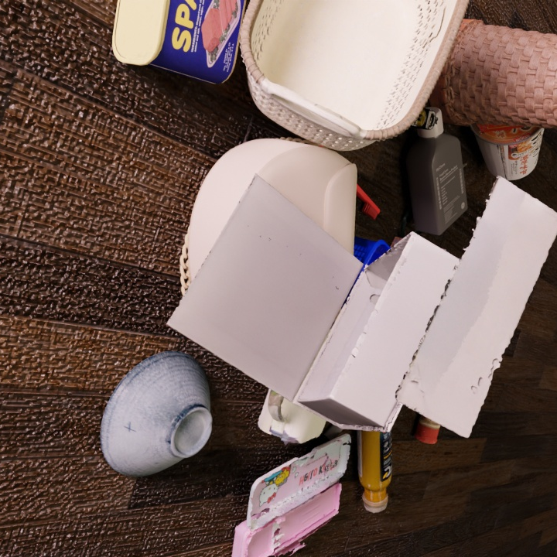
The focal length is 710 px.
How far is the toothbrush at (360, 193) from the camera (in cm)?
88.7
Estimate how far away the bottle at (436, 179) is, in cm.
101.5
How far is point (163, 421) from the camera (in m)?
0.697
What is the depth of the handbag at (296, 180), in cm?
75.9
